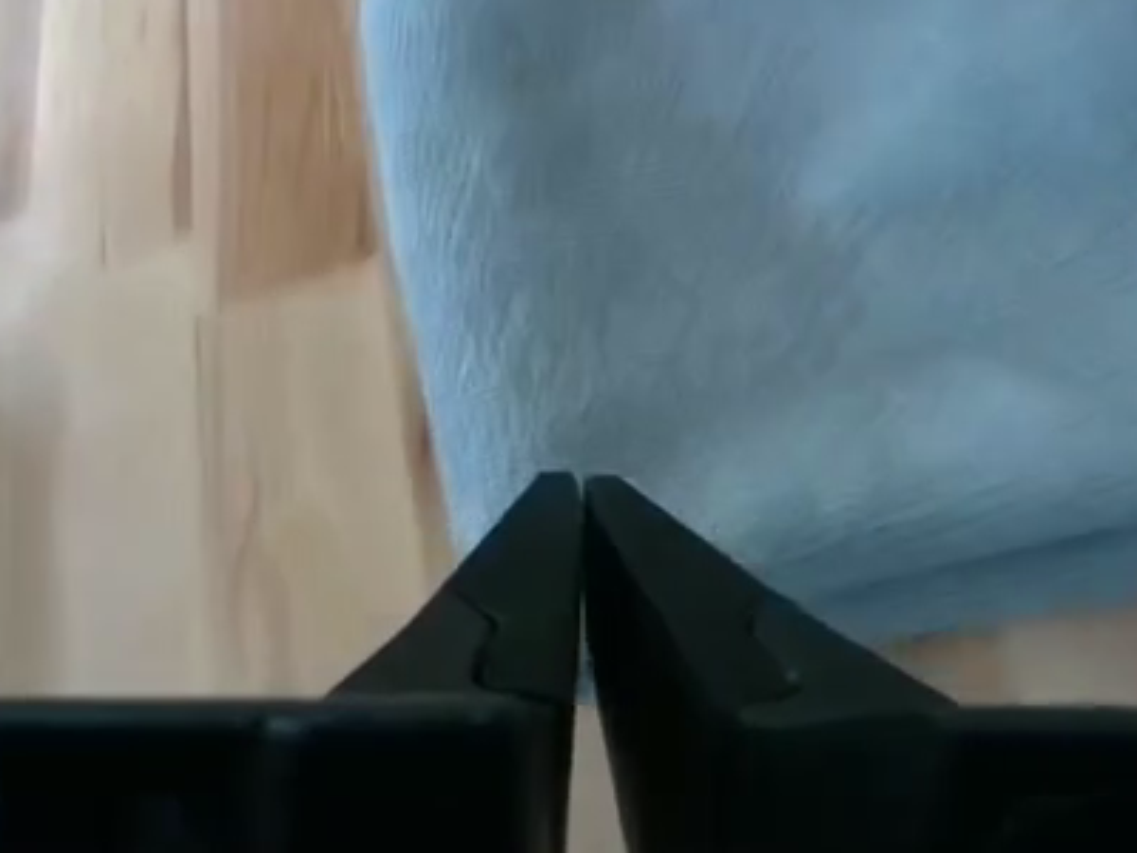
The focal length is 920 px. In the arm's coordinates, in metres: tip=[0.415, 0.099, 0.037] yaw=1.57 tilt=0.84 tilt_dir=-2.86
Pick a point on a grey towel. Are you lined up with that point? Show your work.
Grey towel: at (874, 263)
Where the gripper would land, going straight down: (660, 600)
Gap right in the image ≈ 0.041 m
Gap up in the image ≈ 0.050 m
Image right, in the arm's axes = (cos(yaw), sin(yaw)) = (cos(1.57), sin(1.57)) = (0.001, 1.000)
Image up, in the arm's axes = (-sin(yaw), cos(yaw)) = (-1.000, 0.001)
Move = gap right · image right + gap up · image up = 0.041 · (0.001, 1.000) + 0.050 · (-1.000, 0.001) = (-0.050, 0.041) m
New position = tip + move = (0.415, 0.099) + (-0.050, 0.041) = (0.365, 0.140) m
Distance to move = √((-0.050)² + 0.041²) = 0.065 m
Lined up (within 0.02 m)? 0.065 ≥ 0.02, so no
